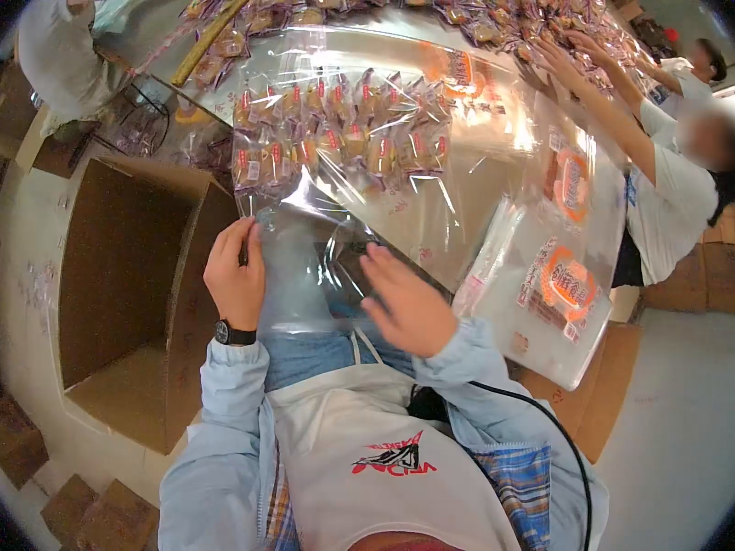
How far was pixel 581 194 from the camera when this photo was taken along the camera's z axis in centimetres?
51.9

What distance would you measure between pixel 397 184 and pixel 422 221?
72mm

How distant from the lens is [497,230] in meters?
0.448

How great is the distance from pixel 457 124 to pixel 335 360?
0.481m

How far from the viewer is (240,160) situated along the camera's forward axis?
1.113 ft

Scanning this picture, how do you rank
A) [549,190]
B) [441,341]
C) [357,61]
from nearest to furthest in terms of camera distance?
[441,341], [357,61], [549,190]

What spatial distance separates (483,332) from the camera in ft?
1.059

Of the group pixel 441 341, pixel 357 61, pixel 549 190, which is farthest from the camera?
pixel 549 190

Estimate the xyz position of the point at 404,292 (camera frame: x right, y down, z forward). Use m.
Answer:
(0.044, 0.020, 0.329)

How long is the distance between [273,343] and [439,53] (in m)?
0.630

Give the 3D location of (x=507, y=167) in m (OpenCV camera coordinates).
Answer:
(0.272, -0.208, 0.472)

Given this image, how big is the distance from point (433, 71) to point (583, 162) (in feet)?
1.447

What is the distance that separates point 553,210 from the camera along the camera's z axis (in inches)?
19.80

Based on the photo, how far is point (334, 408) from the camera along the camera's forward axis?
15.85 inches

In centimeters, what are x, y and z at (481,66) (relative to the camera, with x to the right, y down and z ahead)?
(24.8, -45.5, 45.2)

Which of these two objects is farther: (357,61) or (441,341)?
(357,61)

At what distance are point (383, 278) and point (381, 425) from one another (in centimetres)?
21.0

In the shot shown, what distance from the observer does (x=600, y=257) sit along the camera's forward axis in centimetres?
54.4

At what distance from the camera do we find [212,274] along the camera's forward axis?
1.034 ft

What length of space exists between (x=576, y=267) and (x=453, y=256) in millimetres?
287

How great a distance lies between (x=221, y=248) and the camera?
0.312 meters

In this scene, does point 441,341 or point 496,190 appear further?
point 496,190
